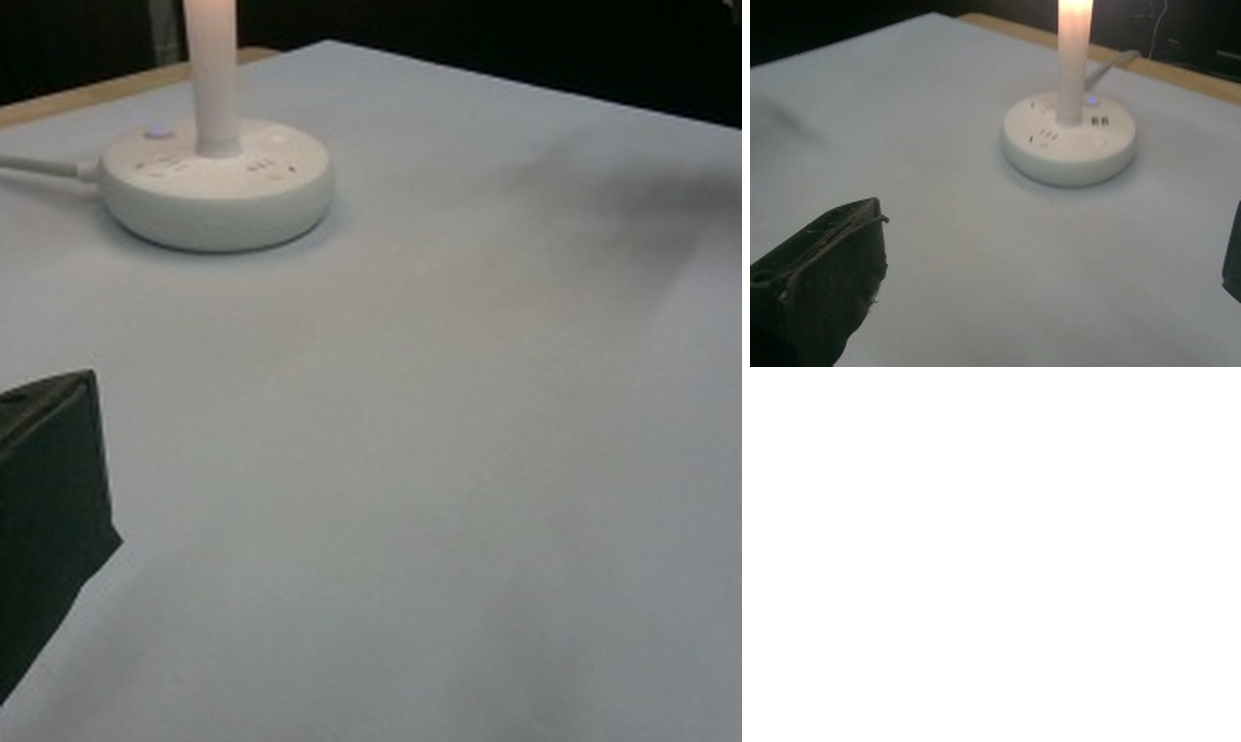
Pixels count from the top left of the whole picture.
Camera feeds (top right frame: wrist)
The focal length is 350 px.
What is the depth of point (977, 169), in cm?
30.9
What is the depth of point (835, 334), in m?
0.067
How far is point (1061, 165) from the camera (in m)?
0.270
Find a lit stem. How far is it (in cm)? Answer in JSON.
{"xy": [1074, 55], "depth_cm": 25.7}
